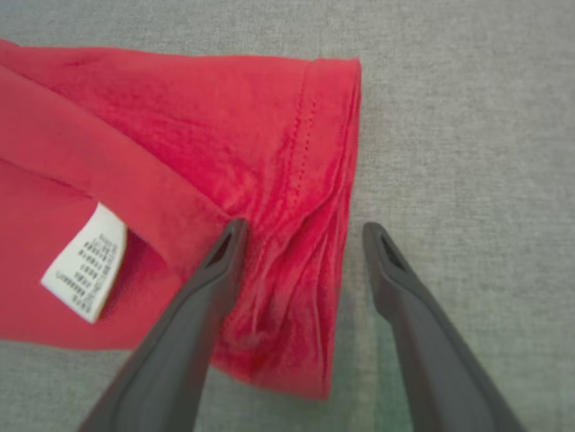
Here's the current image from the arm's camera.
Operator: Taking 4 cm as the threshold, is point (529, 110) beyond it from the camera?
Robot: Yes.
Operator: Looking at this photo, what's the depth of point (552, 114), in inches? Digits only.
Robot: 4.0
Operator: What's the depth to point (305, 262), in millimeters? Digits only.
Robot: 96
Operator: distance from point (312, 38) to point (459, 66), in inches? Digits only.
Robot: 2.5
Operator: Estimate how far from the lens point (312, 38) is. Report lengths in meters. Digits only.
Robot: 0.127
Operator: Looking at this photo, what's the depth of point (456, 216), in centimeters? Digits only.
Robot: 9.8
